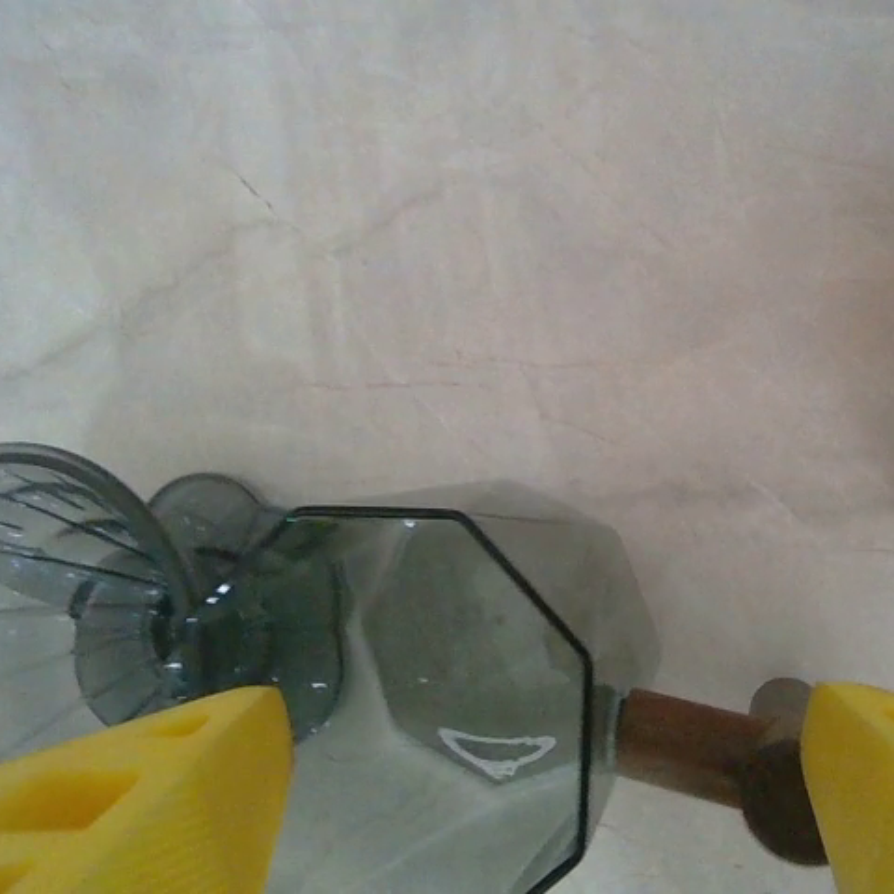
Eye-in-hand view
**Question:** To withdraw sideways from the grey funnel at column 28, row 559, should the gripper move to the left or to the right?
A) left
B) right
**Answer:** B

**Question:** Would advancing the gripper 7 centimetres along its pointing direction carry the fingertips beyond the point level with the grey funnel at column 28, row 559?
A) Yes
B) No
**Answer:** B

